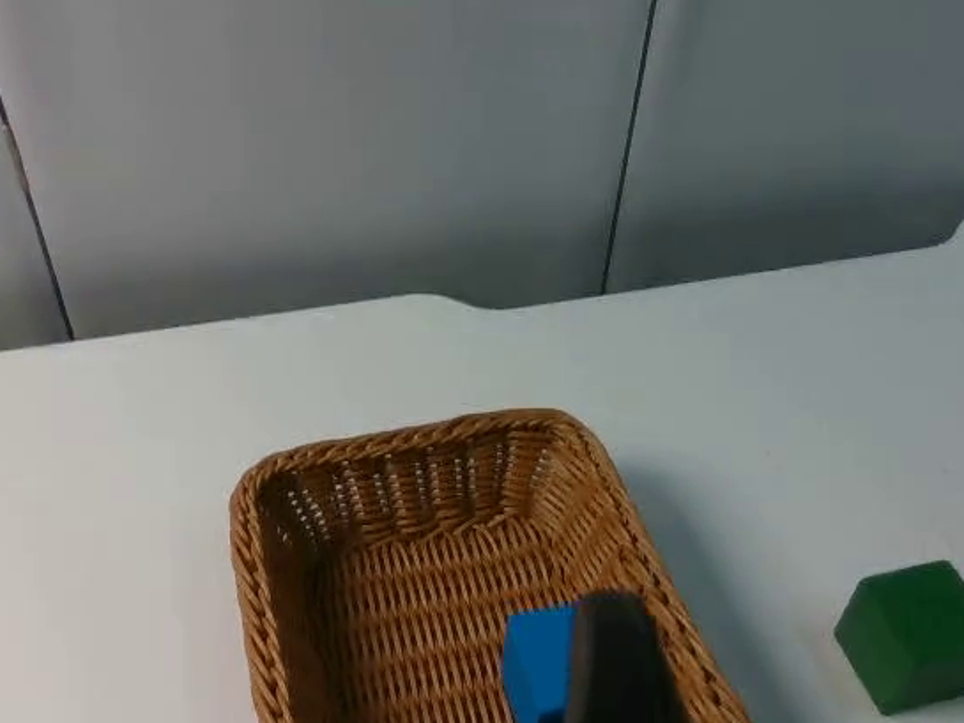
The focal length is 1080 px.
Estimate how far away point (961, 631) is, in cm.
51.3
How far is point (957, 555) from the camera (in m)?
0.61
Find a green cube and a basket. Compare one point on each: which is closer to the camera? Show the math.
Green cube: pixel (915, 633), depth ≈ 51.2 cm
Basket: pixel (421, 439), depth ≈ 58.0 cm
Depths: 51.2 < 58.0
Closer to the camera: green cube
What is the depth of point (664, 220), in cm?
81.7
